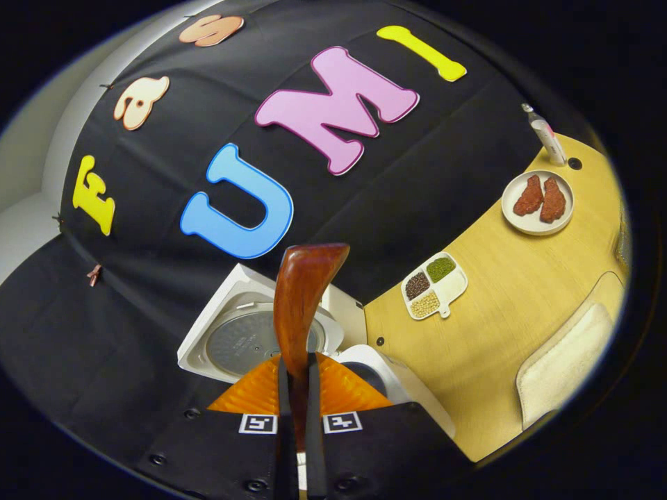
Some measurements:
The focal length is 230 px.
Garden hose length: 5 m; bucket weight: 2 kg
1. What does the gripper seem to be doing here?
Holding a reddish-brown wooden object
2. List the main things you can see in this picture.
Colourful letters, a black cloth, a gripper, a white appliance, a pale wooden surface, a plate of reddish-brown pieces, a divided tray and a white bottle-like object.
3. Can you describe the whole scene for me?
A wide, rounded view shows a gripper in front of a black cloth backdrop with big colourful letters on it. To the right is a curved, pale wooden surface with a plate of reddish-brown pieces, a divided tray and a white bottle-like object. A white appliance with an open lid sits near the middle, behind the gripper.
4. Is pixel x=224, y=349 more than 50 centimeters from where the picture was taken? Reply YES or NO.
NO.
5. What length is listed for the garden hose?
5 m
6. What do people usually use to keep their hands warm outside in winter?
Gloves or mittens
